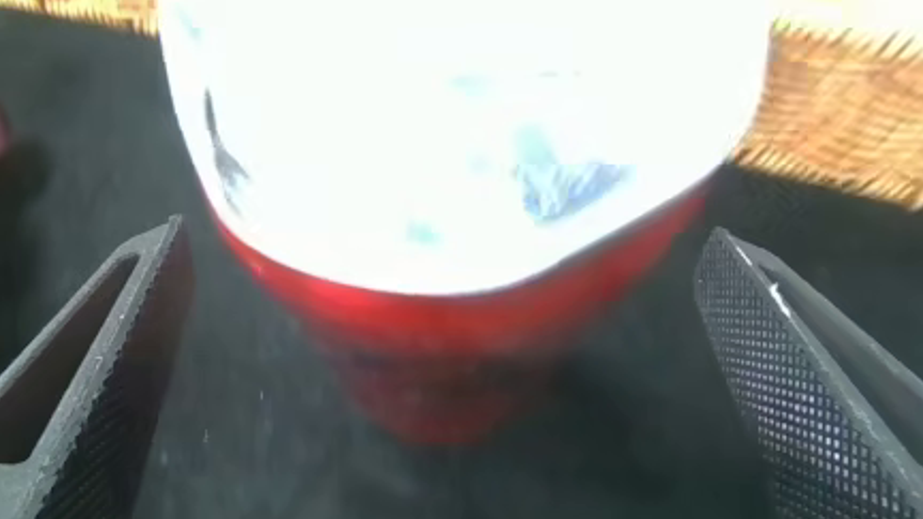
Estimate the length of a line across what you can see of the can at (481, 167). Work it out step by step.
True size: about 4.3 cm
Edges: (195, 167), (714, 167)
Size in pixels = 714 - 195 = 519 px
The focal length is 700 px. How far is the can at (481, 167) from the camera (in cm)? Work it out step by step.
Distance from the camera = focal length * true size / size in pixels = 700 * 4.3 / 519 = 5.8 cm
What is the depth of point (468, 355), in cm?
7.6
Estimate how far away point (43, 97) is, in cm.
22.8
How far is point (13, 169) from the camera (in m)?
0.221
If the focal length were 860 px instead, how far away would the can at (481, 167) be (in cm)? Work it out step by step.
Distance from the camera = focal length * true size / size in pixels = 860 * 4.3 / 519 = 7.1 cm
